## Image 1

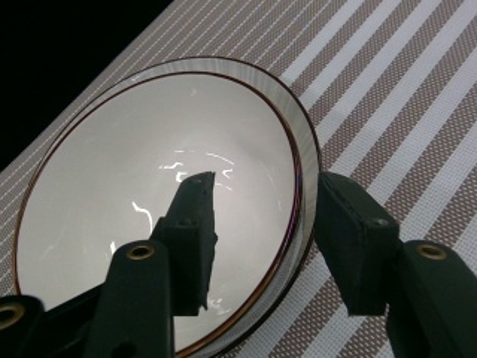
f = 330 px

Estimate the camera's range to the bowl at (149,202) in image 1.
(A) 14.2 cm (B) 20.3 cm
B
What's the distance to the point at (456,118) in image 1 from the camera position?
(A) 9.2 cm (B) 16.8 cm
B
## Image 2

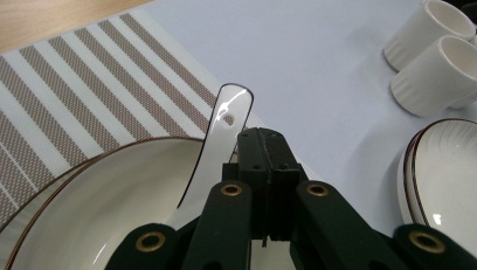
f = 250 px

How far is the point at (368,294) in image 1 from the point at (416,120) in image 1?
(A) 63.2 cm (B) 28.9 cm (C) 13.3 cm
C
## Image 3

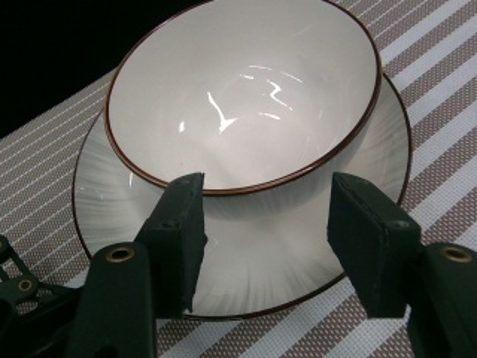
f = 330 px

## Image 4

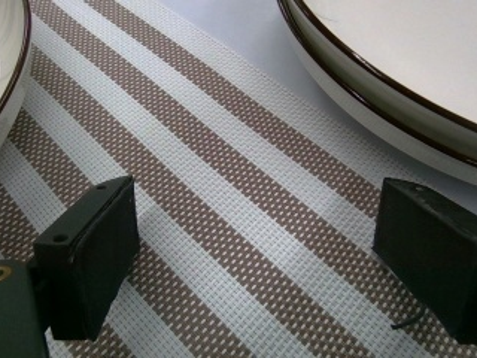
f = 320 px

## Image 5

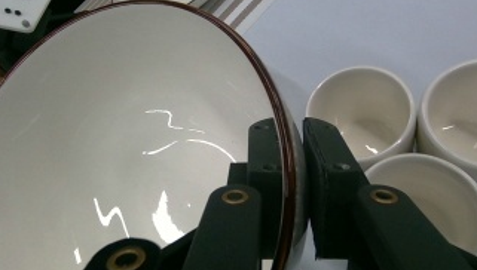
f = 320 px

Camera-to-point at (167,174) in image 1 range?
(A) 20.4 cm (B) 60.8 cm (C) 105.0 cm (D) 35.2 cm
A
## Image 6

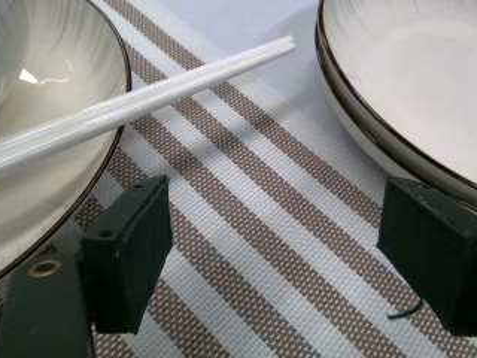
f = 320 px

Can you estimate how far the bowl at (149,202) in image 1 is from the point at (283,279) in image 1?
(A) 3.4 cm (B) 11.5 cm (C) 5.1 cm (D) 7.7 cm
B
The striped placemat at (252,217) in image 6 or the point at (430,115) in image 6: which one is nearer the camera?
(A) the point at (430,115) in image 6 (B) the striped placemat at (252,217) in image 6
B
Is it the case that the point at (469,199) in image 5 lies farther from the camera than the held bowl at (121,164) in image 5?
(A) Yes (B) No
B
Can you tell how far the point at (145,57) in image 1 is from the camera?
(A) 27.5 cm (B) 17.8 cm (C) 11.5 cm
A
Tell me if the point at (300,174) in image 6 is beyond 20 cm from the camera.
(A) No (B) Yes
A
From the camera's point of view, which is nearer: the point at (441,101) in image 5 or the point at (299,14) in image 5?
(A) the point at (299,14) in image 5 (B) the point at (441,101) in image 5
B
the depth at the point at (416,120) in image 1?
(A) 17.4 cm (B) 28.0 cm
A
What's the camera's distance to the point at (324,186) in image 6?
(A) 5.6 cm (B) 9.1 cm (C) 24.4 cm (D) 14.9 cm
D
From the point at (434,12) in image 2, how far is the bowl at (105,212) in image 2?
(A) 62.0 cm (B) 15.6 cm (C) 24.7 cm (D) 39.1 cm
D
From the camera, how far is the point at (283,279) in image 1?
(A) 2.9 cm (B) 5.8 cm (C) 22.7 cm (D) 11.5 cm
D
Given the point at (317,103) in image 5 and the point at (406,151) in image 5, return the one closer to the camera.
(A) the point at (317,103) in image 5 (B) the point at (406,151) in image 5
B
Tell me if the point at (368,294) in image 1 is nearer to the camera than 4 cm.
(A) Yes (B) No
B
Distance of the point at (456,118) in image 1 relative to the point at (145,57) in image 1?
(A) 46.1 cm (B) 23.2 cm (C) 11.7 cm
B
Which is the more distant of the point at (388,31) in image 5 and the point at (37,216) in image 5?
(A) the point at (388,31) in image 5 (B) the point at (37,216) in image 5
A
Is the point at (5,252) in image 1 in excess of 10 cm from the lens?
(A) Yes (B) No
A
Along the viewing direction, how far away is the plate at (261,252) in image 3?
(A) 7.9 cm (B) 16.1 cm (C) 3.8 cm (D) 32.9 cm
B
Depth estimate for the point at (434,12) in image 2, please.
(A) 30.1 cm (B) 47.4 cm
A
